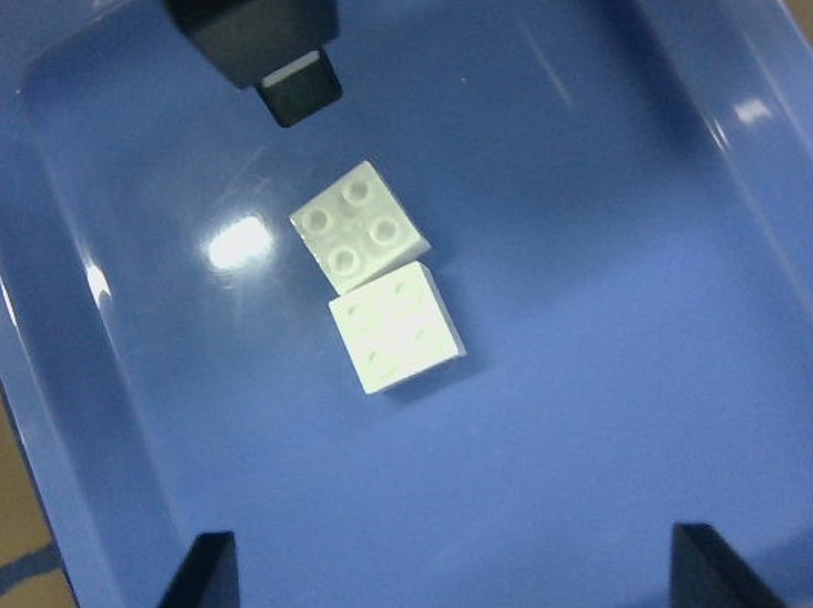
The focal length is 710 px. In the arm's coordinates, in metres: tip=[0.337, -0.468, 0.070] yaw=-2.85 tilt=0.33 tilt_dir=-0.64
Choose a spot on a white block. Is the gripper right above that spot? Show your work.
White block: at (398, 332)
Going straight down, the gripper lands at: (480, 499)
Gap right in the picture: about -0.021 m
Gap up in the picture: about 0.052 m
Picture right, in the arm's axes = (cos(yaw), sin(yaw)) = (cos(-2.85), sin(-2.85)) = (-0.958, -0.287)
Picture up, in the arm's axes = (-sin(yaw), cos(yaw)) = (0.287, -0.958)
Move = gap right * picture right + gap up * picture up = -0.021 * (-0.958, -0.287) + 0.052 * (0.287, -0.958) = (0.035, -0.044) m
Target = tip + move = (0.337, -0.468) + (0.035, -0.044) = (0.372, -0.512) m
Length of the move = sqrt(0.035^2 + (-0.044)^2) = 0.056 m
Lined up (within 0.02 m)? 0.056 >= 0.02, so no
